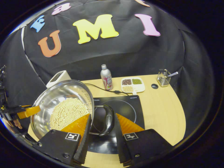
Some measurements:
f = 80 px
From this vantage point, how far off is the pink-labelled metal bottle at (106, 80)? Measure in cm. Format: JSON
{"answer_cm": 48.2}

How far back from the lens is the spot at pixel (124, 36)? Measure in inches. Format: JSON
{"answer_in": 20.6}

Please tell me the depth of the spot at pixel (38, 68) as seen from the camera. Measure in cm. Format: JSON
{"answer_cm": 58.1}

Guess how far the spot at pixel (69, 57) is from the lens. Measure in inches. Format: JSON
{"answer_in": 24.0}

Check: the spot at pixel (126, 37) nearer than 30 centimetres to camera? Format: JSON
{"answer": false}

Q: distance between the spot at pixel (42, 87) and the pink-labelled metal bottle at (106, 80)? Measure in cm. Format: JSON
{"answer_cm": 92.1}

